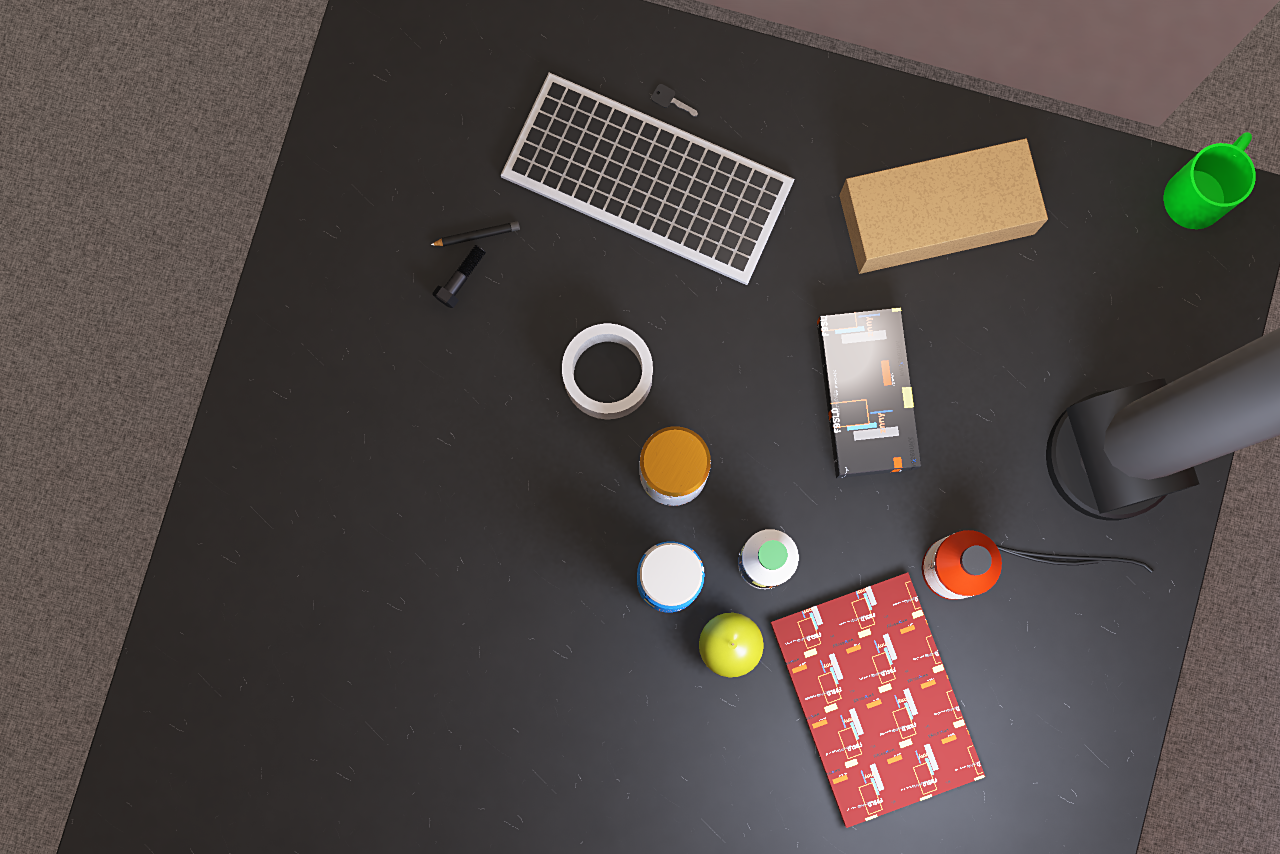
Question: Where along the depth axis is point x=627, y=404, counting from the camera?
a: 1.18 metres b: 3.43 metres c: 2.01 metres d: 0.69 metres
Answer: c

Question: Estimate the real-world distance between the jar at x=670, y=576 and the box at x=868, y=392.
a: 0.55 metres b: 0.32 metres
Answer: b

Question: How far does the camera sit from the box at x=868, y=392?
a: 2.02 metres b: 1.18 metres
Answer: a

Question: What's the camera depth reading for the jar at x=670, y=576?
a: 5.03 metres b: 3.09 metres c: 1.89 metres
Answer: c

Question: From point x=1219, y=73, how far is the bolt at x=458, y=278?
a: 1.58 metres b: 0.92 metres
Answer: a

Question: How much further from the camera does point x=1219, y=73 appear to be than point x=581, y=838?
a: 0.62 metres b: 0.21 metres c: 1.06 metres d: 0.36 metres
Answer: c

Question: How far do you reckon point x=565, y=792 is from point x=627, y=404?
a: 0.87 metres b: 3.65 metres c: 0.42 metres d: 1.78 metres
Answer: c

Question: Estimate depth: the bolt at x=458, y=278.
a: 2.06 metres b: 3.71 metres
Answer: a

